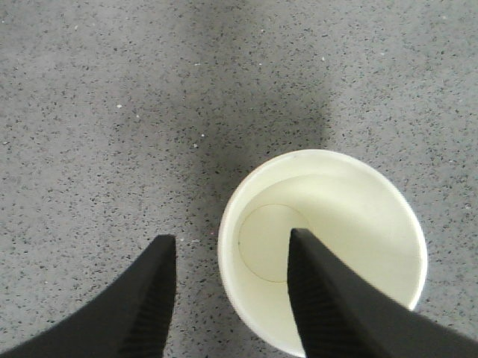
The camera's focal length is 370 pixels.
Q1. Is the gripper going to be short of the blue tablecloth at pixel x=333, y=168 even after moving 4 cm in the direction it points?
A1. No blue tablecloth visible

